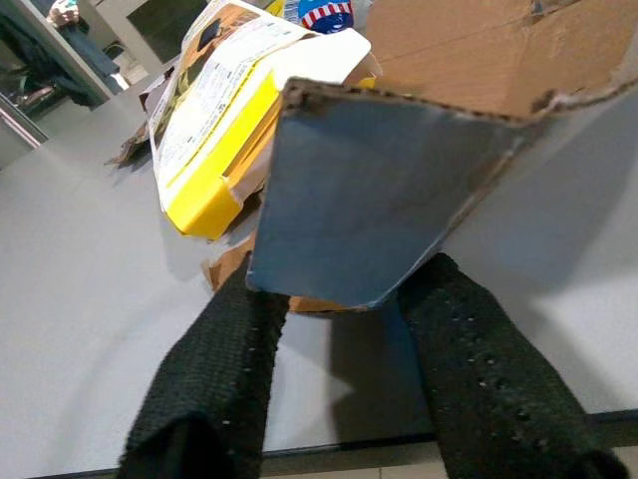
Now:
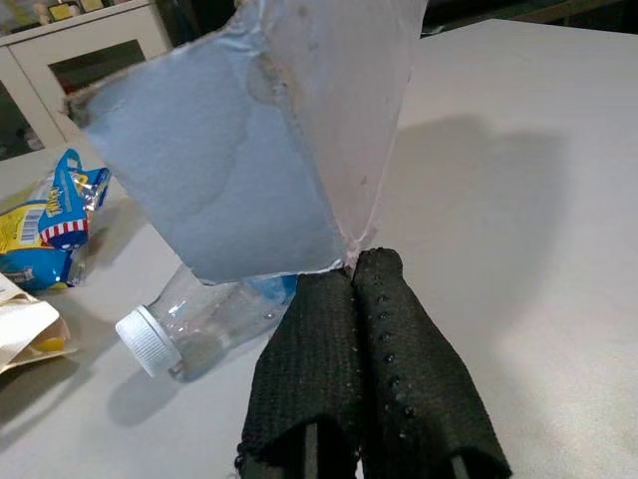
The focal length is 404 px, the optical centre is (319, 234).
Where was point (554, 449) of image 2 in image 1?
out of view
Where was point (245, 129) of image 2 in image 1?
moved
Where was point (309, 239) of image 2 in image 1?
moved
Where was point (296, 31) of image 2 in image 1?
moved
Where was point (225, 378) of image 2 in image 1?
out of view
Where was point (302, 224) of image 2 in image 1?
moved
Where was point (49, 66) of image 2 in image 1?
out of view
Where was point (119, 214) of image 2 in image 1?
out of view
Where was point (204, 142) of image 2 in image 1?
moved
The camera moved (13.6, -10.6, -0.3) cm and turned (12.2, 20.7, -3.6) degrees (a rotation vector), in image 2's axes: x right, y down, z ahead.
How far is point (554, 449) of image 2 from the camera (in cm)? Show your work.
Match in image 1: out of view, so can't triangulate
Estimated depth ~ 12.3 cm
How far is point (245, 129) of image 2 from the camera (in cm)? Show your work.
Match in image 1: it moved, so can't triangulate
Estimated depth ~ 6.1 cm
